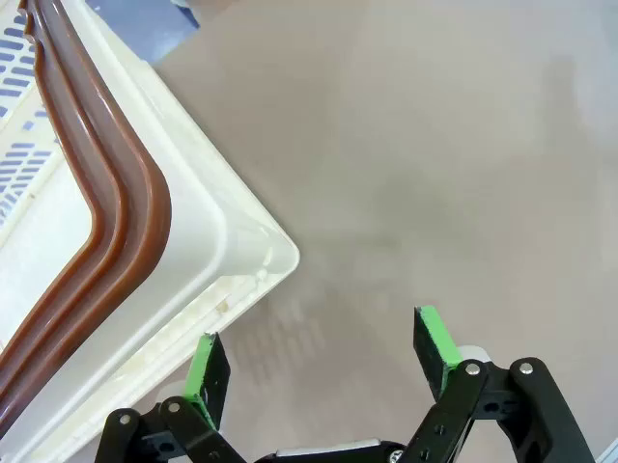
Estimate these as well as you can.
Input: Determine whether pixel (x=575, y=308) or pixel (x=23, y=180) is closer to the camera.
Output: pixel (x=575, y=308)
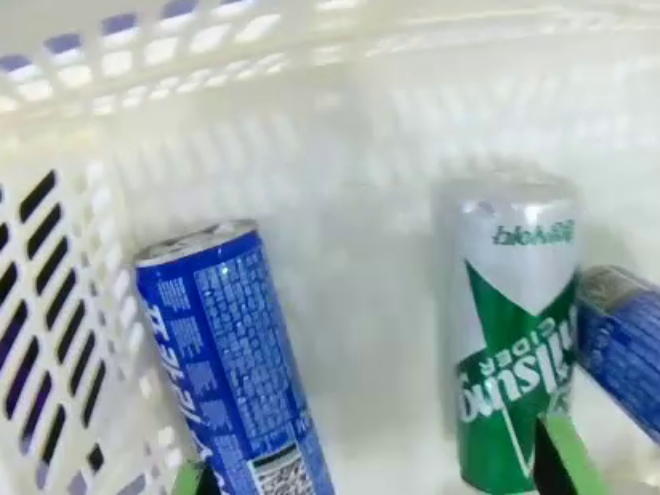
Input: Determine whether pixel (x=454, y=253) or pixel (x=5, y=194) is closer to the camera.
Output: pixel (x=5, y=194)
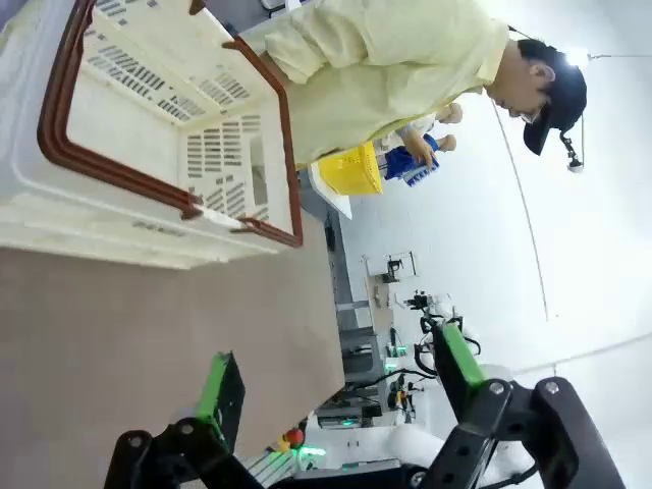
Input: Determine whether pixel (x=163, y=368) or pixel (x=52, y=338) is closer to the camera.
Output: pixel (x=52, y=338)
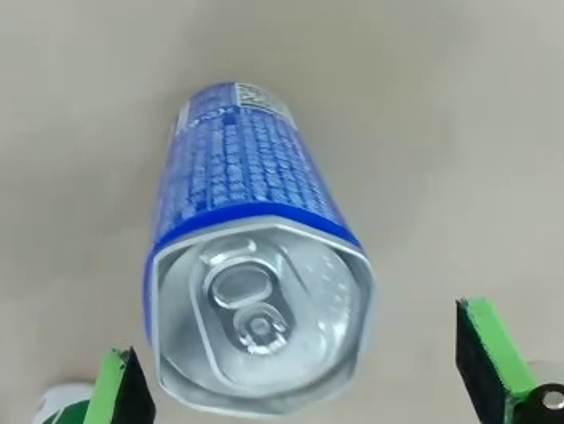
Input: Determine whether pixel (x=58, y=205) or the can @ (x=251, y=271) is closer to the camera.
Output: the can @ (x=251, y=271)
